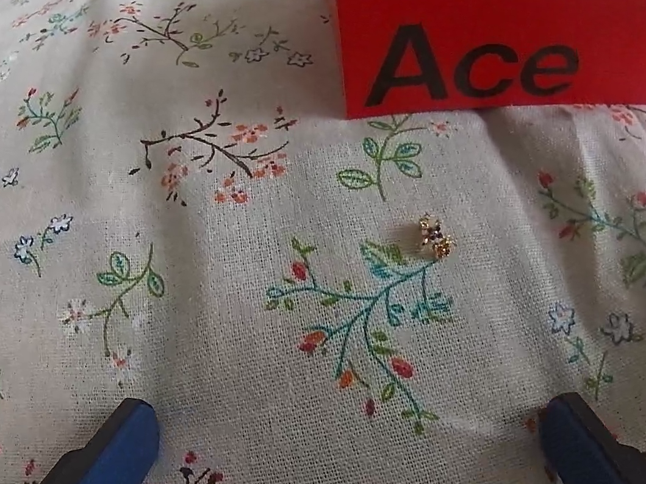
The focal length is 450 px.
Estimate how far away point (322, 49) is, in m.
0.161
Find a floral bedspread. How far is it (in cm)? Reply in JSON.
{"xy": [119, 187], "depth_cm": 13.0}
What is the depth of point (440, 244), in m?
0.118
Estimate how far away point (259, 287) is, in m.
0.115
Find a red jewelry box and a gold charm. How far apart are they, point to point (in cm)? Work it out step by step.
Red jewelry box: at (434, 27), depth ≈ 11.3 cm
Gold charm: at (430, 225), depth ≈ 12.3 cm
Gap across the image ≈ 5.6 cm
Depth gap = 12.3 - 11.3 = 1.0 cm
Straight-line distance = sqrt(gap across the image^2 + depth gap^2) = sqrt(5.6^2 + 1.0^2) = 5.7 cm
